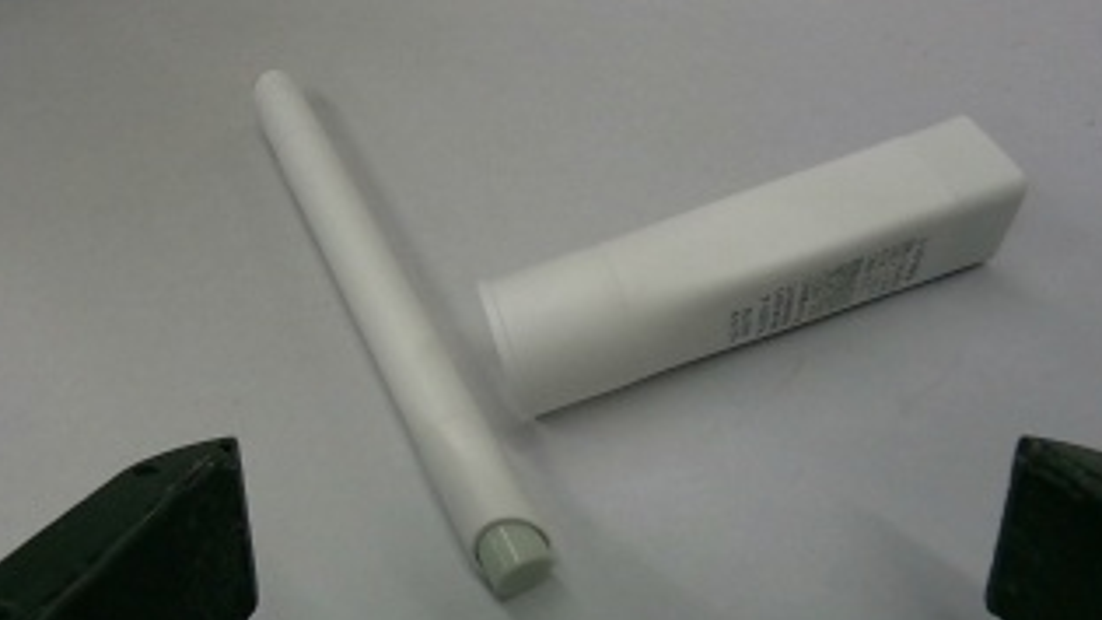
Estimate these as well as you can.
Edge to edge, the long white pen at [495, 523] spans 0.01 meters.
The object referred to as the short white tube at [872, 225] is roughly 0.09 meters long.
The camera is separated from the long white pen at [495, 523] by 0.11 meters.
